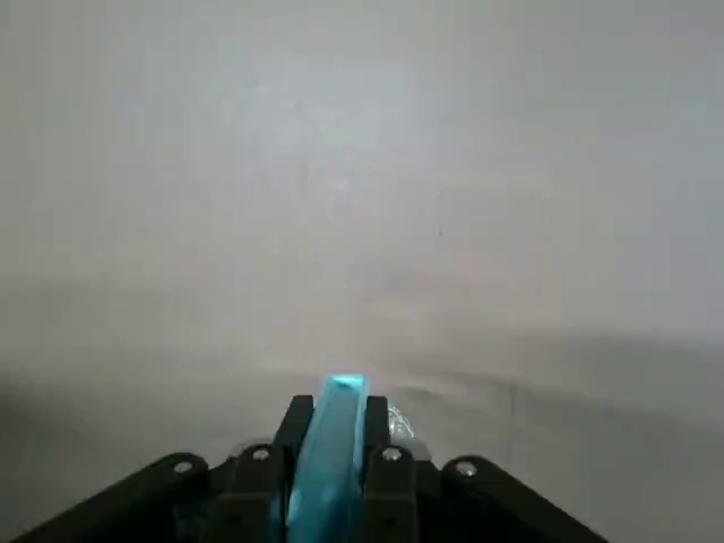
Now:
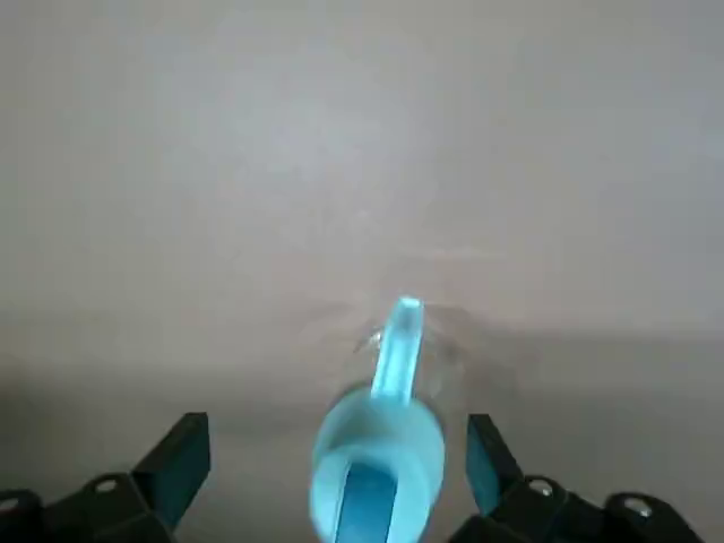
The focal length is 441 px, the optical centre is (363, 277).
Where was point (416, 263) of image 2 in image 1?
[409, 234]
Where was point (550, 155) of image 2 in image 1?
[570, 112]
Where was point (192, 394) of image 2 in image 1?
[164, 369]
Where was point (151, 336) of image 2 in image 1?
[123, 305]
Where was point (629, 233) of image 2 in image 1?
[661, 207]
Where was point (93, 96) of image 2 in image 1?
[67, 41]
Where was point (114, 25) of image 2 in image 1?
out of view
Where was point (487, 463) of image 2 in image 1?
on the gripper
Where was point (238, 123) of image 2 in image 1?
[218, 72]
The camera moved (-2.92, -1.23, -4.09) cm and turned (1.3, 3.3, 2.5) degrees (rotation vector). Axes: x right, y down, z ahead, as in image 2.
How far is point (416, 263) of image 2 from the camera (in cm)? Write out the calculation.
Same point in image 1: (409, 234)
Lens distortion: small
Corrected for the turn = (409, 234) rotated by (-1.3, -3.3, -2.5) degrees = (382, 243)
Parallax in x = 382 - 416 = -34 px
Pixels from centre = 382 - 363 = 19 px
Depth = (focal length * move right - pixels from centre * move ahead) / parallax = (441 * (-2.92) - 19 * (-4.09)) / (-34) = (-1287.72 - (-77.71)) / (-34) = -1210.01 / (-34) = 35.6 cm
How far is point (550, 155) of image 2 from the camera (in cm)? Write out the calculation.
Same point in image 1: (570, 112)
Lens distortion: small
Corrected for the turn = (570, 112) rotated by (-1.3, -3.3, -2.5) degrees = (531, 119)
Parallax in y = 119 - 155 = -36 px
Pixels from centre = 119 - 277 = -158 px
Depth = (focal length * move down - pixels from centre * move ahead) / parallax = (441 * (-1.23) - (-158) * (-4.09)) / (-36) = (-542.43 - 646.22) / (-36) = -1188.65 / (-36) = 33.0 cm
